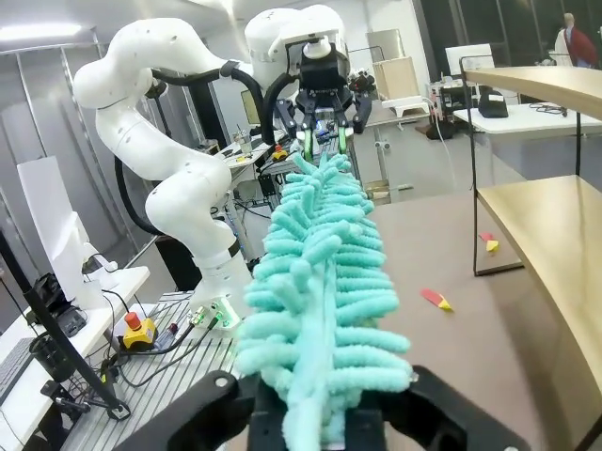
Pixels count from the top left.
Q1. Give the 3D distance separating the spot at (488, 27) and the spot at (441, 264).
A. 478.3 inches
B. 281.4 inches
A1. B. 281.4 inches

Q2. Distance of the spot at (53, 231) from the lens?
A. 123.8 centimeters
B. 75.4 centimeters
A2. B. 75.4 centimeters

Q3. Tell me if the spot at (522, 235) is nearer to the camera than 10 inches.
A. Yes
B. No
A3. B. No

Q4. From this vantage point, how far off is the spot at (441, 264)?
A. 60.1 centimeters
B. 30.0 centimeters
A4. A. 60.1 centimeters

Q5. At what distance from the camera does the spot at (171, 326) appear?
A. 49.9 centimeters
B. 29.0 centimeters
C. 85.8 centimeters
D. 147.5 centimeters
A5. C. 85.8 centimeters

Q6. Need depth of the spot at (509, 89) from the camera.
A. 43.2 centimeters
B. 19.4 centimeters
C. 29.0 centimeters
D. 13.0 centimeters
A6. C. 29.0 centimeters

